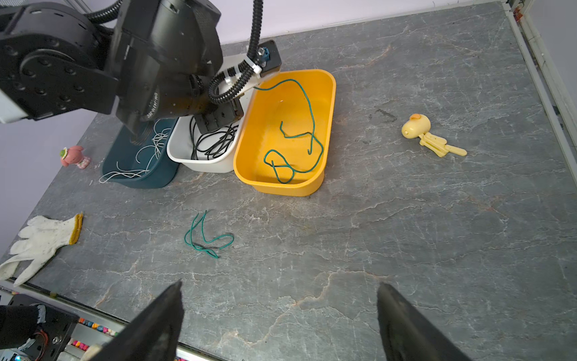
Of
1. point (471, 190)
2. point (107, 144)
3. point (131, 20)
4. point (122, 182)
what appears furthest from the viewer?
point (107, 144)

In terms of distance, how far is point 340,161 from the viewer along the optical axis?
416 millimetres

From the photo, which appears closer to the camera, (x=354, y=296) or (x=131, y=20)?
(x=131, y=20)

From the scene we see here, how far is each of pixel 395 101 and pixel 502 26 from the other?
26.4cm

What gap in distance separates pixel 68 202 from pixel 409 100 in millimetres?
835

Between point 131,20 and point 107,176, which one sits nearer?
point 131,20

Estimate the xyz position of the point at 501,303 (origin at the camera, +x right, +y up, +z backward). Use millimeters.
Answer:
(253, -137, -288)

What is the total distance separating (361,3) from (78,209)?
34.02 inches

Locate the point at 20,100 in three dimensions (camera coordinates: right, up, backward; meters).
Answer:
(-0.210, 0.059, -0.164)

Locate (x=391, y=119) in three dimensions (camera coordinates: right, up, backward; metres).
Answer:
(0.193, 0.108, -0.427)

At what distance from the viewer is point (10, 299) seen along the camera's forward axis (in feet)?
1.49

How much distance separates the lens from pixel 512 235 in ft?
1.02

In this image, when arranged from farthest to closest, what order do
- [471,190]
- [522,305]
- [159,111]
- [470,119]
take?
[470,119] → [471,190] → [522,305] → [159,111]

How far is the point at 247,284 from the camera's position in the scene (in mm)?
367

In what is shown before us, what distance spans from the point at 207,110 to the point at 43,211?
0.63m

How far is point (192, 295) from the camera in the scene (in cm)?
38.2

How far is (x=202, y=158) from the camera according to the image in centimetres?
50.2

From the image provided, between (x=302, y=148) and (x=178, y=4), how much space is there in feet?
1.00

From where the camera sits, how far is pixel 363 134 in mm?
427

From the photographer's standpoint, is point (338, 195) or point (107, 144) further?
point (107, 144)

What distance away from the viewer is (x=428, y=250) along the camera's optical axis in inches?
12.88

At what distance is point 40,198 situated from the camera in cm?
60.1

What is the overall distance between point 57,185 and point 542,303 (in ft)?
3.30
